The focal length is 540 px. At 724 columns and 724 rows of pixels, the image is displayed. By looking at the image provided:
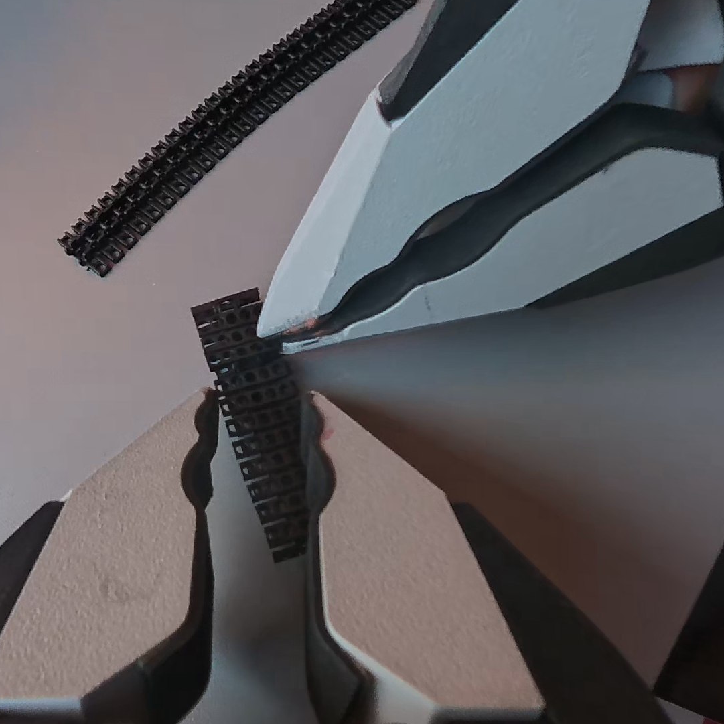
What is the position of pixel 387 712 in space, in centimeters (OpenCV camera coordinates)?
(0.3, 4.4, 6.2)

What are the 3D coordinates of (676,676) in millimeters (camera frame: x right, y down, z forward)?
(138, 146, 254)

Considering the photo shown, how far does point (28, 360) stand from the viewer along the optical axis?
6.11 inches

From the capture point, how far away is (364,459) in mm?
105

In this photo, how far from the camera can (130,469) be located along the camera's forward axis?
0.303ft

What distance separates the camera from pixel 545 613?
0.08 meters

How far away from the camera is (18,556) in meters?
0.07

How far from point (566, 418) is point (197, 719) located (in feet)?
0.42

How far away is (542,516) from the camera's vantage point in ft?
0.50

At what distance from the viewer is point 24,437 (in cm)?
14.5

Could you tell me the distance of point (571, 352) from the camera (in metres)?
0.17

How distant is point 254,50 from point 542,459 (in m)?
0.17

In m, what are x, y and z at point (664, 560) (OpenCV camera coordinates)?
(0.076, 0.054, 0.150)

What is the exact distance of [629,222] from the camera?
5.20 inches
